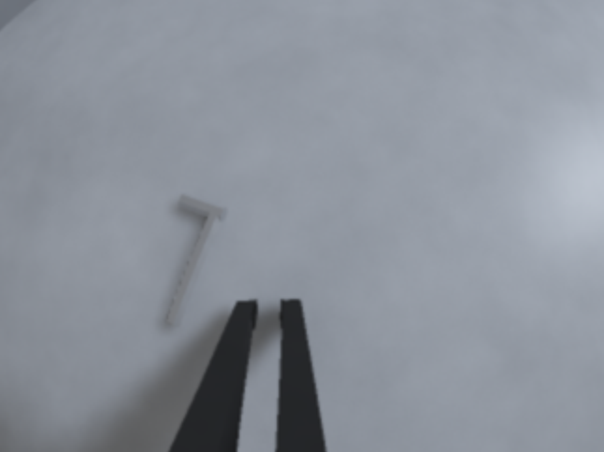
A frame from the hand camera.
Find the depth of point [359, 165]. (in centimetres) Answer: 15.9 cm.
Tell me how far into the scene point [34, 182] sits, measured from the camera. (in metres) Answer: 0.175 m.
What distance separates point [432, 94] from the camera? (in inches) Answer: 6.5 in.
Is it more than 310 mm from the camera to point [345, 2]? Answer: Nope.
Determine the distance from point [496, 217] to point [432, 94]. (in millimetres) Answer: 66 mm.
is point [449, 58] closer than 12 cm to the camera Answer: Nope.
